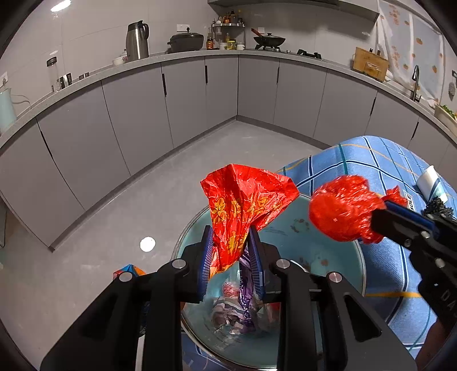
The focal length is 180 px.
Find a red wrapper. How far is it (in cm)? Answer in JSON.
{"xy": [243, 205], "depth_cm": 11.6}
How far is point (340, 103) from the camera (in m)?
1.07
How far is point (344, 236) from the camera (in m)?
0.10
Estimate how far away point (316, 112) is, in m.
1.24
